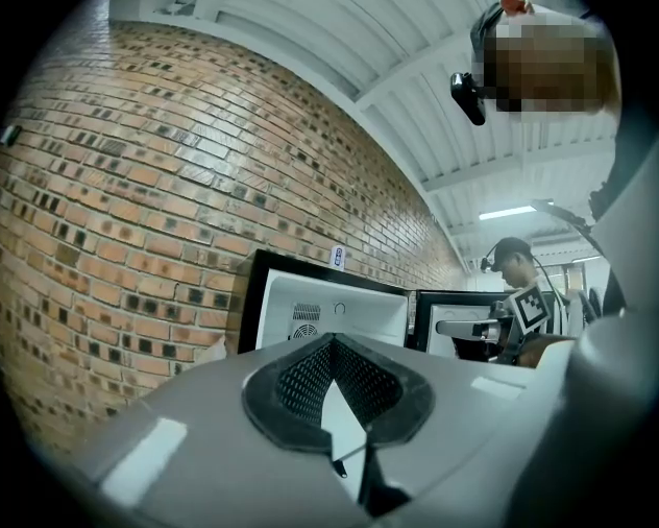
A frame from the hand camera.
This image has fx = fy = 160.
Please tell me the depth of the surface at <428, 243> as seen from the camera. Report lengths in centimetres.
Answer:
Roughly 166 centimetres
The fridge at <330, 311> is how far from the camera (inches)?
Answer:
Roughly 20 inches
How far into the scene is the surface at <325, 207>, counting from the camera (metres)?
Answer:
Roughly 0.71 metres
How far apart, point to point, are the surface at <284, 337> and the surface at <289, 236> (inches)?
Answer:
Roughly 14 inches
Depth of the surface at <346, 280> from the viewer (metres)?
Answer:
Roughly 0.28 metres
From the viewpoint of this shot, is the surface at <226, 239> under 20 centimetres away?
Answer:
Nope
